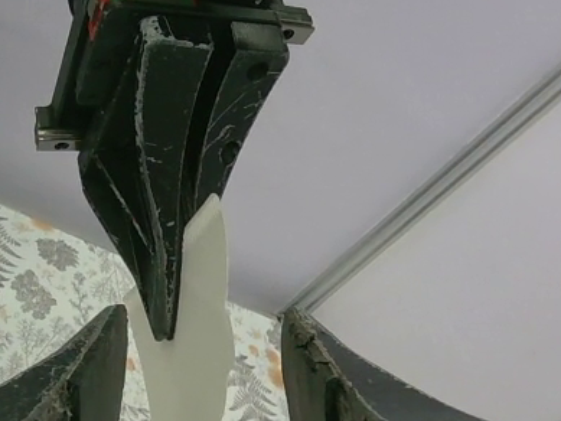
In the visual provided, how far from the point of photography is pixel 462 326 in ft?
2.710

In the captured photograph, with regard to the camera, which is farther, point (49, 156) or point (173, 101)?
point (49, 156)

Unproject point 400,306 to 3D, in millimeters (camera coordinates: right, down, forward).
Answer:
(188, 154, 919)

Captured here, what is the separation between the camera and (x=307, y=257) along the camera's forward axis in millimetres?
1003

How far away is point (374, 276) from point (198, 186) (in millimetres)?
811

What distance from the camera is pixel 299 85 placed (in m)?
0.781

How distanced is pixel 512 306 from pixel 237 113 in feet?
2.258

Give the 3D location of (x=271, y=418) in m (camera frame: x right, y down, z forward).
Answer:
(-0.012, 0.300, 0.797)

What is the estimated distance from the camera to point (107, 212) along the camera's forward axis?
23.8 cm

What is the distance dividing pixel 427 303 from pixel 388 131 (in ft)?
0.872

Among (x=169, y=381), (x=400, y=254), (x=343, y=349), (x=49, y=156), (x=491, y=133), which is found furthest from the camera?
(x=400, y=254)

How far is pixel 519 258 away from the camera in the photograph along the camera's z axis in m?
0.807

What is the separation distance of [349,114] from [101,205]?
2.066 feet

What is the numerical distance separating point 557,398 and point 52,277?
63.5cm

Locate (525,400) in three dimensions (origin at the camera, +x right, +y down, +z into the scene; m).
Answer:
(0.301, 0.236, 0.720)

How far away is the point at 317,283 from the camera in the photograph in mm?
1046

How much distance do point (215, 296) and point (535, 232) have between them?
27.70 inches

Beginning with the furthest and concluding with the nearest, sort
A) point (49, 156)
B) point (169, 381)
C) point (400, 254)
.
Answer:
point (400, 254), point (49, 156), point (169, 381)

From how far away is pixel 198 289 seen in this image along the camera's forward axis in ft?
0.688

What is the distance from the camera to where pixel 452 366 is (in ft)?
2.658

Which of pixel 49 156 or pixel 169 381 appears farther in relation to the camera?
pixel 49 156

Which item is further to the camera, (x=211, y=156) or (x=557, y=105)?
(x=557, y=105)

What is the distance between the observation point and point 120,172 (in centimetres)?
22.6
